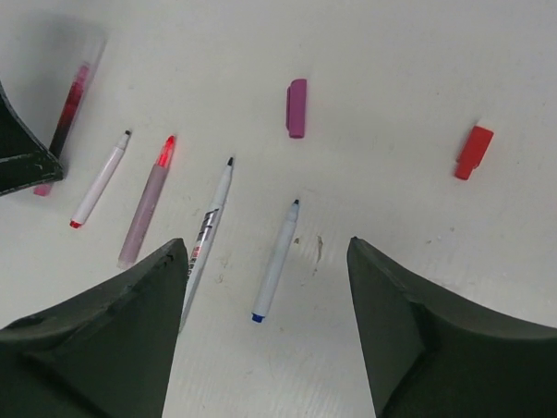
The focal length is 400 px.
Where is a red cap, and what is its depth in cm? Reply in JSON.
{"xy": [479, 138], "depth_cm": 25.2}
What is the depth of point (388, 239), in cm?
26.3
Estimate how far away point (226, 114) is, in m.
0.303
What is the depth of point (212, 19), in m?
0.320
